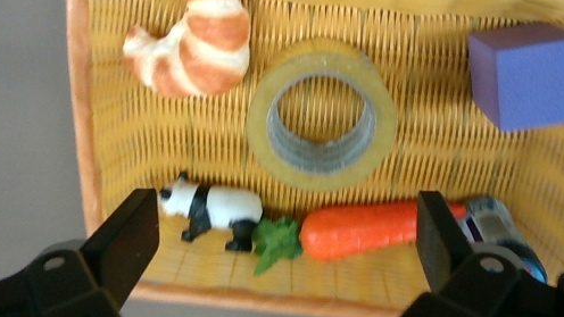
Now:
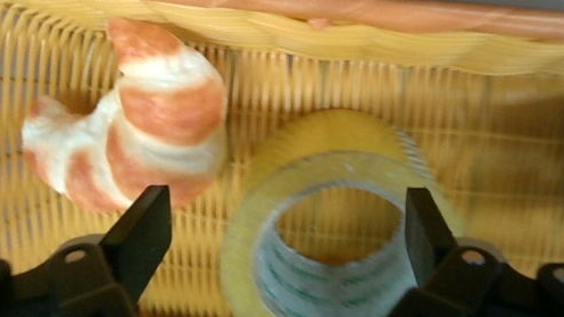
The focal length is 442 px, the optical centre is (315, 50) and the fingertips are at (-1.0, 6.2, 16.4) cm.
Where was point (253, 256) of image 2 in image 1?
[266, 120]
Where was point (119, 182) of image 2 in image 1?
[188, 73]
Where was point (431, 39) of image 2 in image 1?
out of view
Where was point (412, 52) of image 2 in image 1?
out of view
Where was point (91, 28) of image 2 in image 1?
out of view
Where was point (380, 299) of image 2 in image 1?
[345, 155]
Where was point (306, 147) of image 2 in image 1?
[299, 52]
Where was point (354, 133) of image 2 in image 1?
[329, 47]
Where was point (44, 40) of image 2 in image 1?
out of view
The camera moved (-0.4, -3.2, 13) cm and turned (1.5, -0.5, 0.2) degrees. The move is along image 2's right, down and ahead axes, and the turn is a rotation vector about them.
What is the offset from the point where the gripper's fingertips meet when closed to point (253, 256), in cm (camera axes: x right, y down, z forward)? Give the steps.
Match in image 1: (266, 120)
Lens distortion: small
With the camera's turn undone = (266, 120) rotated by (-1.5, 0.5, -0.2) degrees = (270, 132)
Shift in y = 132 − 256 = -124 px
Pixels from centre = 132 − 50 = 82 px
Depth = (focal length × move down − pixels from centre × move ahead) / shift = (442 × (-3.2) − 82 × 13) / (-124) = (-1414.4 − 1066) / (-124) = -2480.4 / (-124) = 20.0 cm
Right of the camera = (x − centre x) × depth / focal length = (253 − 315) × 20.0 / 442 = -2.8 cm
Down from the camera = (y − centre y) × depth / focal length = (256 − 50) × 20.0 / 442 = 9.3 cm
Offset = (right, down, depth) − fingertips = (-2.8, 9.3, 20.0) − (-1.0, 6.2, 16.4) = (-1.8, 3.1, 3.6) cm
Is that point where the fingertips would close? no
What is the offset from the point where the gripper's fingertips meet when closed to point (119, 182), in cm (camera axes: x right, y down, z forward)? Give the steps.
Match in image 1: (188, 73)
Lens distortion: small
With the camera's turn undone = (188, 73) rotated by (-1.5, 0.5, -0.2) degrees = (192, 85)
Shift in y = 85 − 182 = -97 px
Pixels from centre = 85 − 50 = 35 px
Depth = (focal length × move down − pixels from centre × move ahead) / shift = (442 × (-3.2) − 35 × 13) / (-97) = (-1414.4 − 455) / (-97) = -1869.4 / (-97) = 19.3 cm
Right of the camera = (x − centre x) × depth / focal length = (119 − 315) × 19.3 / 442 = -8.6 cm
Down from the camera = (y − centre y) × depth / focal length = (182 − 50) × 19.3 / 442 = 5.8 cm
Offset = (right, down, depth) − fingertips = (-8.6, 5.8, 19.3) − (-1.0, 6.2, 16.4) = (-7.6, -0.4, 2.9) cm
Is that point where the fingertips would close? no
